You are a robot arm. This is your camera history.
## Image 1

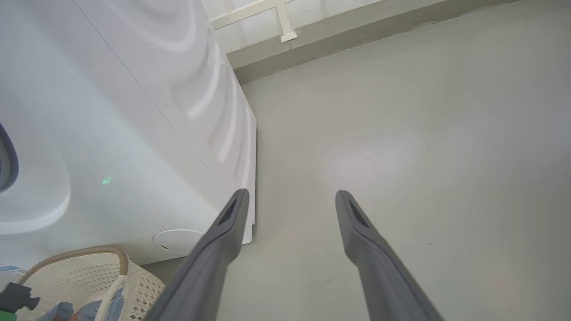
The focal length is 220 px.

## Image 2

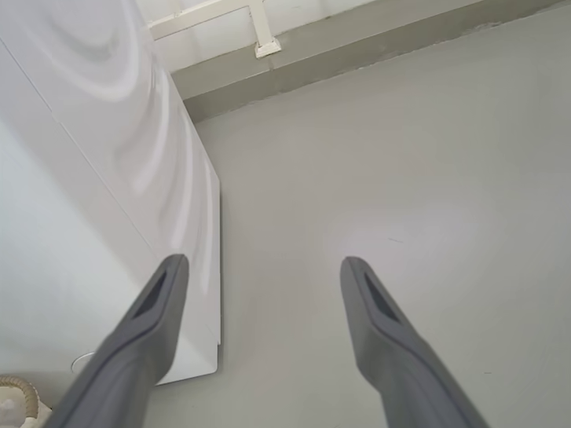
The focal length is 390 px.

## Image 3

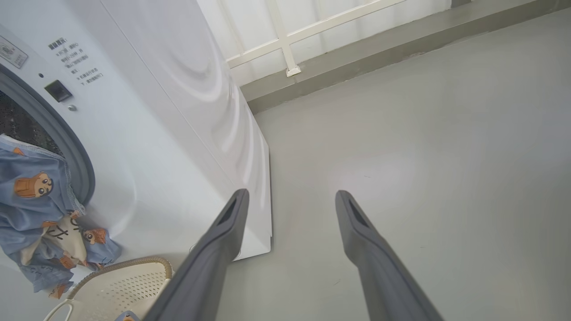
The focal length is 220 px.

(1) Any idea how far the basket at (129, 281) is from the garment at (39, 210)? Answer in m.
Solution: approx. 0.249 m
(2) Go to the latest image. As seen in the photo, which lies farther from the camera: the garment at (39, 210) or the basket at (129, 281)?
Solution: the basket
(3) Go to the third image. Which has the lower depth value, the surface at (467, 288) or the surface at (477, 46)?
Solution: the surface at (467, 288)
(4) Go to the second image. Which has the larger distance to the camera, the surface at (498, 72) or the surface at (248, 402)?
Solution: the surface at (498, 72)
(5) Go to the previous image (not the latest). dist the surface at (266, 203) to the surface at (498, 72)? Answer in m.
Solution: approx. 0.528 m
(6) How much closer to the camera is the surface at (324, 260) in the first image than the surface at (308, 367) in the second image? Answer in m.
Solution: 0.096 m
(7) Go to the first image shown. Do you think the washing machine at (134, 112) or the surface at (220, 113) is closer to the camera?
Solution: the washing machine at (134, 112)
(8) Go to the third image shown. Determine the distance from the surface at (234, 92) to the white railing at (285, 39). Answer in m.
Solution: approx. 0.487 m
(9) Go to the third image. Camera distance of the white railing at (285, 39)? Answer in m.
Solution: approx. 0.923 m
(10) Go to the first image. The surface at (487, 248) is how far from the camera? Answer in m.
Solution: approx. 0.306 m
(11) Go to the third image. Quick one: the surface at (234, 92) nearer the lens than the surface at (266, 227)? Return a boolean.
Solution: false
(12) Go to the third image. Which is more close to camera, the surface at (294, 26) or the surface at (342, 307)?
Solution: the surface at (342, 307)
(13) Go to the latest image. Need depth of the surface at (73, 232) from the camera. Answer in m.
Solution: approx. 0.357 m
